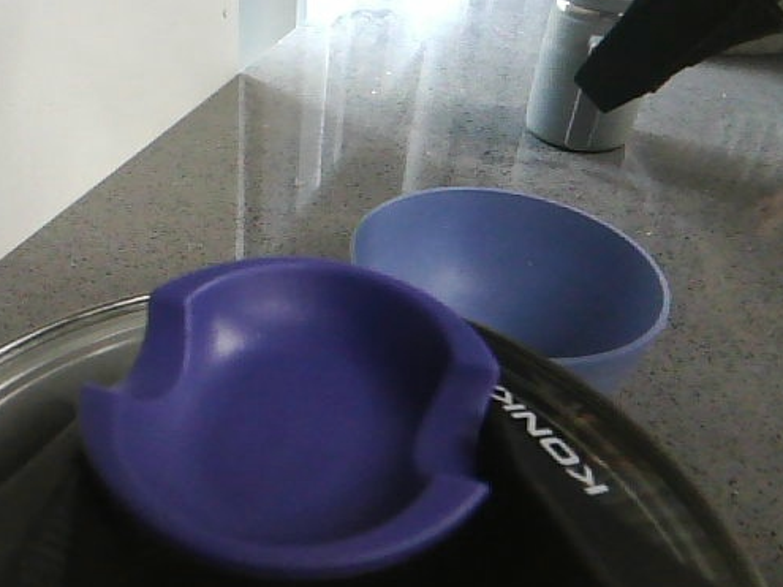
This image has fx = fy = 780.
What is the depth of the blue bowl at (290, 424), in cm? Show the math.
Real span ≈ 5.4 cm
Opposite edges: (82, 397), (477, 435)
Span in the image = √((477 − 82)² + (435 − 397)²) = 397 px
Distance = focal length × real span / span in the image = 780 × 5.4 / 397 = 10.6 cm
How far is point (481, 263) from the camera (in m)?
0.451
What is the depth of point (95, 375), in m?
0.175
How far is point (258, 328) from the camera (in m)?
0.128
